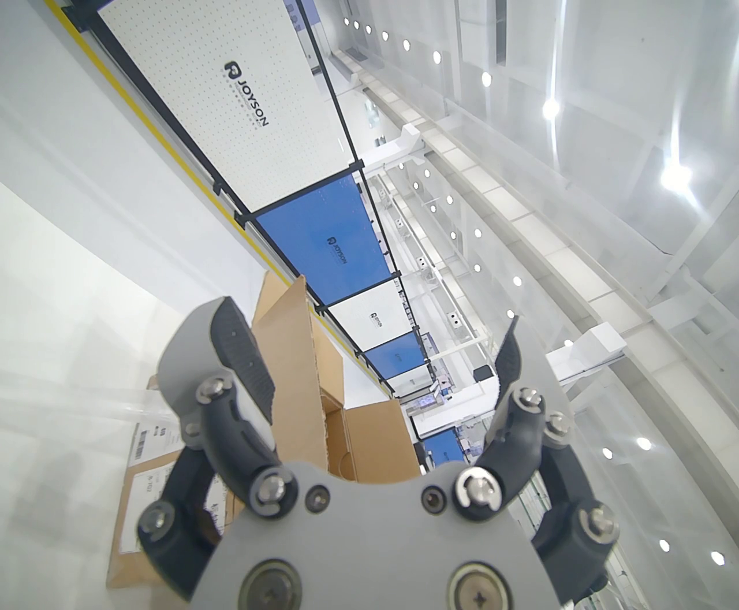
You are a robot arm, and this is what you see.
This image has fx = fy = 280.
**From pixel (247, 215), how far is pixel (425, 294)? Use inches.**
Roughly 334.8 inches.

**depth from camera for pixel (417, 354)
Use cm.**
It's about 527.5 centimetres away.

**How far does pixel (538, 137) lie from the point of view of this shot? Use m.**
7.714 metres.

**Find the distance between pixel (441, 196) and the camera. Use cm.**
Maybe 1101.0 centimetres.

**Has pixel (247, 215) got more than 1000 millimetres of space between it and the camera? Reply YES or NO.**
YES.

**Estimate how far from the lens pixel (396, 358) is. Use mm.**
Estimated at 5164 millimetres.

